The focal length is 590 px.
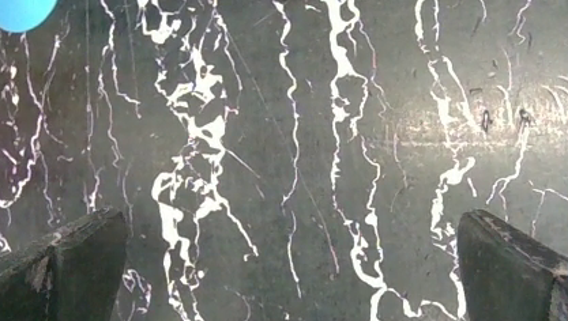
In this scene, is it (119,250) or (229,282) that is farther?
(229,282)

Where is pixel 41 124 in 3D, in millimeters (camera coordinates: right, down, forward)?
(-183, -27, 457)

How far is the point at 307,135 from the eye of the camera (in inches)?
15.00

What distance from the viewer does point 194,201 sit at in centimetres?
40.8

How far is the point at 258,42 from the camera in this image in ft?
1.30

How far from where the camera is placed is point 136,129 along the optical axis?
0.43m

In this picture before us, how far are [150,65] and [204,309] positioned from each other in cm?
17.4

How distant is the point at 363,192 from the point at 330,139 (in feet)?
0.13

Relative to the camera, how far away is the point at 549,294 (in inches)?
3.60

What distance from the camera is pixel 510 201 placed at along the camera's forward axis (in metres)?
0.33

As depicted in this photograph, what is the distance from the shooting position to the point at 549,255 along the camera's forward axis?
0.11 metres

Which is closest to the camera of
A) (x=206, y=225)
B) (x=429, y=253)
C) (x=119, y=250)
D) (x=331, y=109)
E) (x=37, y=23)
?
(x=119, y=250)

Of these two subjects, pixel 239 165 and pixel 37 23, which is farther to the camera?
pixel 37 23

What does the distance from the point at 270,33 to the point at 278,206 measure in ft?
0.38

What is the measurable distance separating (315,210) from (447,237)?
8.4 centimetres

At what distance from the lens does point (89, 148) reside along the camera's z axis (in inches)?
17.34

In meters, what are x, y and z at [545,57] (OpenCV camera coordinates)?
(0.151, -0.059, 0.331)

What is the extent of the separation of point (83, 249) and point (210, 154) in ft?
0.92

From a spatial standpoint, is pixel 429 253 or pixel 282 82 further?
pixel 282 82

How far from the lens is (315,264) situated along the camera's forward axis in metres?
0.37

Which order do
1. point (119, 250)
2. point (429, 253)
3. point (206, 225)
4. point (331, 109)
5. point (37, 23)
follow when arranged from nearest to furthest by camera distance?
point (119, 250) < point (429, 253) < point (331, 109) < point (206, 225) < point (37, 23)

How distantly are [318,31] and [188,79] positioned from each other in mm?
98

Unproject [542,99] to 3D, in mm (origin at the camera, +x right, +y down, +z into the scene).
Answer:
(149, -35, 330)
